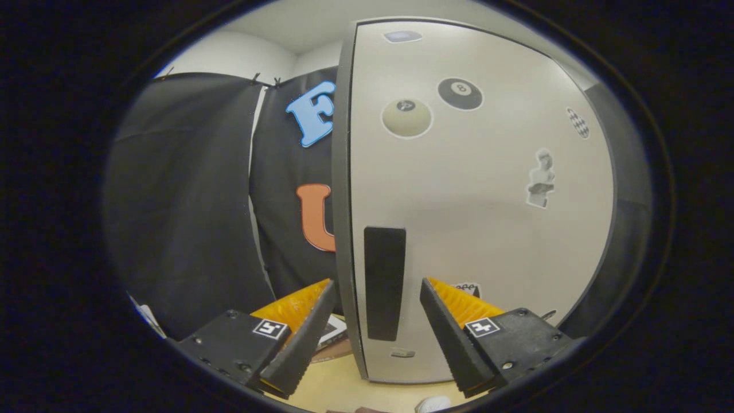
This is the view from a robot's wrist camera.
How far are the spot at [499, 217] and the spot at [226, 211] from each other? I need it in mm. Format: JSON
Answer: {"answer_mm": 887}
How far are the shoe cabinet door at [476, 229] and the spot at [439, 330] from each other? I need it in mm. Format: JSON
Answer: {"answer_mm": 112}
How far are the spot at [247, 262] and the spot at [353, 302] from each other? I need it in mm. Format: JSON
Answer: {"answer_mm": 762}
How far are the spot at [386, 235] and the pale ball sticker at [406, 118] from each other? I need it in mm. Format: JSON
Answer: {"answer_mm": 135}
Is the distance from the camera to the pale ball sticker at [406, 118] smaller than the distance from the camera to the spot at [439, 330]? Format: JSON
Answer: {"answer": false}
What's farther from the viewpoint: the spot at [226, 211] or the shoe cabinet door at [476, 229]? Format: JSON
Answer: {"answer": "spot at [226, 211]"}
